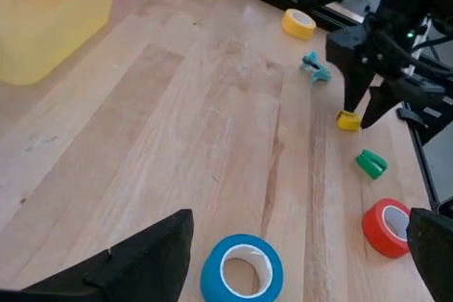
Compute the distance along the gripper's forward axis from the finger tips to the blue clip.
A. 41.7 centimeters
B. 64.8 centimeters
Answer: A. 41.7 centimeters
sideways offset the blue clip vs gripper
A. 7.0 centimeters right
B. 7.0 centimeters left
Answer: A. 7.0 centimeters right
